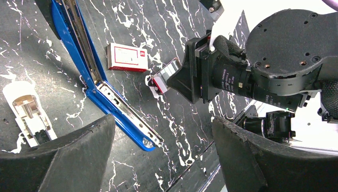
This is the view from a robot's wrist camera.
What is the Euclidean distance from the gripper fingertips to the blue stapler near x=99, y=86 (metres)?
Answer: 0.130 meters
